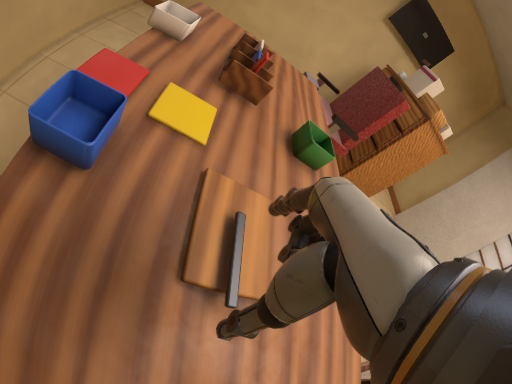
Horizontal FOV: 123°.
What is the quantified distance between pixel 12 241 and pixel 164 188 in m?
0.189

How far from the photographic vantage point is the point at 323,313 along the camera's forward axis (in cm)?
34.5

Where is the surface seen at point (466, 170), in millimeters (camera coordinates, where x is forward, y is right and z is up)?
(2833, 3483, 356)

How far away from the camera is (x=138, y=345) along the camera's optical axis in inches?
6.81

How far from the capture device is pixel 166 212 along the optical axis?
0.263 metres

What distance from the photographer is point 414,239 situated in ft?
0.248

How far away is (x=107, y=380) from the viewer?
13.5cm

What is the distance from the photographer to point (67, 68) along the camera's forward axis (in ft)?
3.420

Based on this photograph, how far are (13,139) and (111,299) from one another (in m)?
1.221

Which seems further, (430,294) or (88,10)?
(88,10)

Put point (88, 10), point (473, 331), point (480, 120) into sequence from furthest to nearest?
point (480, 120)
point (88, 10)
point (473, 331)

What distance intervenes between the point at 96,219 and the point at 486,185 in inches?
158.64

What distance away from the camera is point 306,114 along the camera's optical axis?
0.685 m

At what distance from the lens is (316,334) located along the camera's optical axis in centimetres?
31.4

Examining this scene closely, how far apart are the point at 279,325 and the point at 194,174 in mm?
245

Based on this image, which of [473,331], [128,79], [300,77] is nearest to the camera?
[473,331]

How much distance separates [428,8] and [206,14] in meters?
2.882

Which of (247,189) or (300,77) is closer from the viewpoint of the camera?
(247,189)

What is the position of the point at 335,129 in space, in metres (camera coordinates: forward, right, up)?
(1.567, 0.558, 0.439)

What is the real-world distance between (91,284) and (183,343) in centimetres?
10.9

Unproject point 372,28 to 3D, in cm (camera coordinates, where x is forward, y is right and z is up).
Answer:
(215.6, 141.0, 197.8)

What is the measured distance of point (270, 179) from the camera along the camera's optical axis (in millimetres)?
417

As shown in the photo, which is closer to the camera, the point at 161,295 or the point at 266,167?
the point at 161,295
